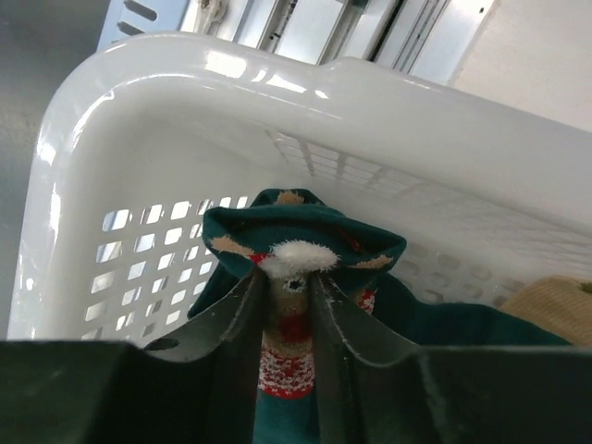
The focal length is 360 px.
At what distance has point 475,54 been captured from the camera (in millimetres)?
156

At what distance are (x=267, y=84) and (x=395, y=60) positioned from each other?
11.7 centimetres

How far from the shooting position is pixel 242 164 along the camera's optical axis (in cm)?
14.4

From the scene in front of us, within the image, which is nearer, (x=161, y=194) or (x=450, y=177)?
(x=450, y=177)

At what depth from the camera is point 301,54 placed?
0.166m

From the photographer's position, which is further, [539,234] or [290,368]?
[290,368]

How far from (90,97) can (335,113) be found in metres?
0.052

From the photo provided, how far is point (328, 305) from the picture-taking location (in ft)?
0.330

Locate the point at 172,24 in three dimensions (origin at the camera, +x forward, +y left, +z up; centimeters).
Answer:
(17.2, 5.9, 9.6)

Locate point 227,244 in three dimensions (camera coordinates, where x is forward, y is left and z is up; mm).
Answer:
(123, 23, -7)

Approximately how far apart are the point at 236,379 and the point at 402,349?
0.121ft

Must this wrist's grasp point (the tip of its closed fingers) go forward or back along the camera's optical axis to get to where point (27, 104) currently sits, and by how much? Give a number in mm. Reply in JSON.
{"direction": "forward", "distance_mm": 59}

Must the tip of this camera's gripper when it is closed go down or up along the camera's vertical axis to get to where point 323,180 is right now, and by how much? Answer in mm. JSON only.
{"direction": "up", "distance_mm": 38}

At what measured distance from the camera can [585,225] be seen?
69 mm

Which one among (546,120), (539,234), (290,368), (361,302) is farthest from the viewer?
(361,302)

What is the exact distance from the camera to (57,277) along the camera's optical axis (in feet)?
0.309

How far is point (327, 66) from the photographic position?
0.071 m

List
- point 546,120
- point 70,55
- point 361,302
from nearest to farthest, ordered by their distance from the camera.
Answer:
point 546,120 → point 361,302 → point 70,55

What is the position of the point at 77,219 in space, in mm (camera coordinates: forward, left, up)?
(90, 55, 1)

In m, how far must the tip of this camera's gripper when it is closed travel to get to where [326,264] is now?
0.030

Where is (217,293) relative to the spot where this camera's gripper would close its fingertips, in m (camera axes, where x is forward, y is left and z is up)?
(0.013, 0.031, -0.011)

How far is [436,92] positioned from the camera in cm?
6.8

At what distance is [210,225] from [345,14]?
11.5 centimetres

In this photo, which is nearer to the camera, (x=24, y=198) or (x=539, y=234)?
(x=539, y=234)

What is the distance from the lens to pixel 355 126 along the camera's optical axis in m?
0.072
